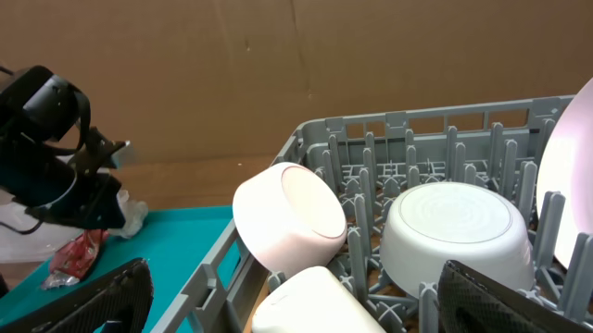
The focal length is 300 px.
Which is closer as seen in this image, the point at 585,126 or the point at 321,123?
the point at 585,126

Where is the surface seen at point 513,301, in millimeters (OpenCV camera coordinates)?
(49, 31, 67)

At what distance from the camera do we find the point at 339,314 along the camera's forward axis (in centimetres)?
16.1

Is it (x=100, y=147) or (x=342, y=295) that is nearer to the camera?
(x=342, y=295)

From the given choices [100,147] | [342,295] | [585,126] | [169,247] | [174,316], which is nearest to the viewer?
[342,295]

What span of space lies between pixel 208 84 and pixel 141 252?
14.34 inches

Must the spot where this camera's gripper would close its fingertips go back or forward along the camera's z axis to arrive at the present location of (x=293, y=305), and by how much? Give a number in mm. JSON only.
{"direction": "forward", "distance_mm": 80}

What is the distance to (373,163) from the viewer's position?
46.6 centimetres

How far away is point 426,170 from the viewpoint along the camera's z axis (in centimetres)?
45.1

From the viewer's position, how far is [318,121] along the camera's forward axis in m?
0.490

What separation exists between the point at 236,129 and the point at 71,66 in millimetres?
424

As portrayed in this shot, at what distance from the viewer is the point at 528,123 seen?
0.399m

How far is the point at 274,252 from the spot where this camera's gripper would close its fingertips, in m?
0.147

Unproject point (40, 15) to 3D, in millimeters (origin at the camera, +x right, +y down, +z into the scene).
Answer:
(-559, -332, 657)

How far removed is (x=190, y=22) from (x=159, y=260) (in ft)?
1.465

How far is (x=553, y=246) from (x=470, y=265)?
0.350 feet

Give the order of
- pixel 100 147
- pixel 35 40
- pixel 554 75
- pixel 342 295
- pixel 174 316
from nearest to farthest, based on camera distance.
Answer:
pixel 342 295
pixel 174 316
pixel 100 147
pixel 554 75
pixel 35 40

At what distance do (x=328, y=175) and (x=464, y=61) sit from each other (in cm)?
31.4

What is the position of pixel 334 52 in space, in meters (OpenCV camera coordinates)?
(0.075, -0.207, 0.548)

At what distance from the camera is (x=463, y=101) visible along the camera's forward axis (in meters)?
0.536

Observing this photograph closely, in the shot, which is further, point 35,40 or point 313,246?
point 35,40

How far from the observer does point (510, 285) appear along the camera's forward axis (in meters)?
0.204

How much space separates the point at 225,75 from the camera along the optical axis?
61.7cm

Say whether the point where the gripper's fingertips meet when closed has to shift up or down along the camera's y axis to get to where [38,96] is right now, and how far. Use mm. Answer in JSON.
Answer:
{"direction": "up", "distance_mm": 107}

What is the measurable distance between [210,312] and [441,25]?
531mm

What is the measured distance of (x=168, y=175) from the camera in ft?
2.230

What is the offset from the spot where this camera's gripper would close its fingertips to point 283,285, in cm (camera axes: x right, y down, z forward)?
(-0.7, 4.4, 10.1)
